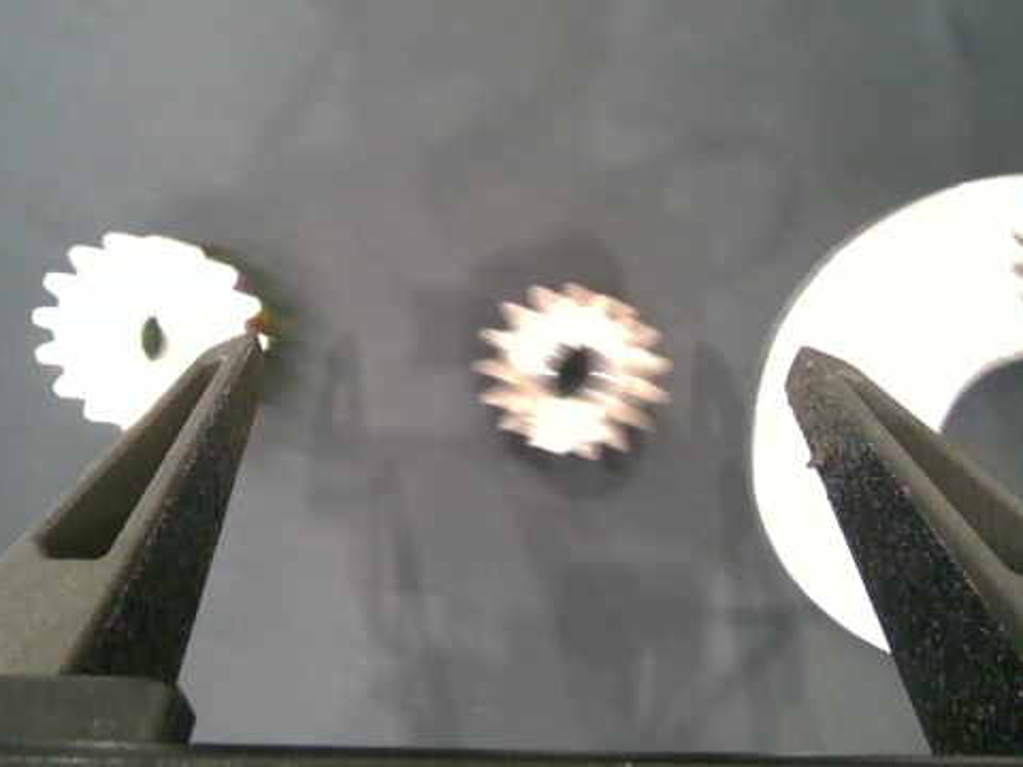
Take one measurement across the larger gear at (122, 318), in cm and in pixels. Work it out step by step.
Real size ≈ 4.8 cm
Endpoints: (61, 369), (204, 251)
Apparent size = √((204 − 61)² + (369 − 251)²) = 185 px
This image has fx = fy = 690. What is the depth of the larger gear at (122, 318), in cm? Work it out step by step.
Depth = focal length × real size ÷ apparent size = 690 × 4.8 ÷ 185 = 17.9 cm
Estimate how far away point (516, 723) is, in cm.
21.5
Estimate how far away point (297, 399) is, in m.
0.204
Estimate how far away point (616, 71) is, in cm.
18.6
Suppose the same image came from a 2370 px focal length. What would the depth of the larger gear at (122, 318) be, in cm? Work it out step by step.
Depth = focal length × real size ÷ apparent size = 2370 × 4.8 ÷ 185 = 61.5 cm
